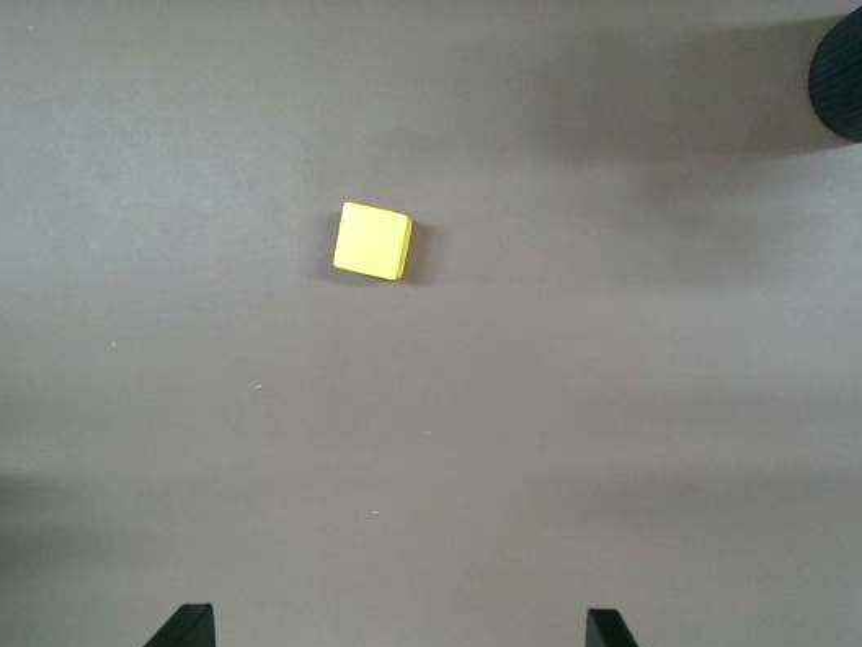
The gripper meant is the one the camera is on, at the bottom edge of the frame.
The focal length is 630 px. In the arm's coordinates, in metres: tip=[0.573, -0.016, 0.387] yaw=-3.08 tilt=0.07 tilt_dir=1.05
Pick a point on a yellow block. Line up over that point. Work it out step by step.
Yellow block: at (373, 242)
Spot straight below the gripper: (447, 386)
Error right in the picture ≈ -0.054 m
Error up in the picture ≈ 0.120 m
Picture right, in the arm's axes = (cos(yaw), sin(yaw)) = (cos(-3.08), sin(-3.08)) = (-0.998, -0.062)
Picture up, in the arm's axes = (-sin(yaw), cos(yaw)) = (0.062, -0.998)
Move = error right × picture right + error up × picture up = -0.054 × (-0.998, -0.062) + 0.120 × (0.062, -0.998) = (0.061, -0.116) m
New position = tip + move = (0.573, -0.016) + (0.061, -0.116) = (0.634, -0.132) m
Distance to move = √(0.061² + (-0.116)²) = 0.131 m
Lined up before moving (within 0.02 m)? 0.131 ≥ 0.02, so no
